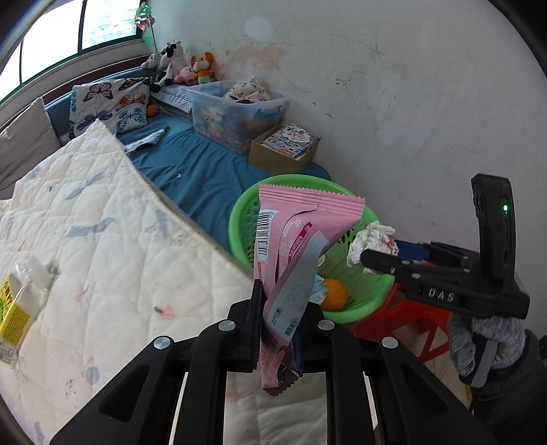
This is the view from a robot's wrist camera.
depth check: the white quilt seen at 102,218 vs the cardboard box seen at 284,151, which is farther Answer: cardboard box
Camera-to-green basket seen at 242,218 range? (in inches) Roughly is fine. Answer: 12
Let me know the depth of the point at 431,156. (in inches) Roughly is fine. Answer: 24
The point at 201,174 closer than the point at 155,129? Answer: Yes
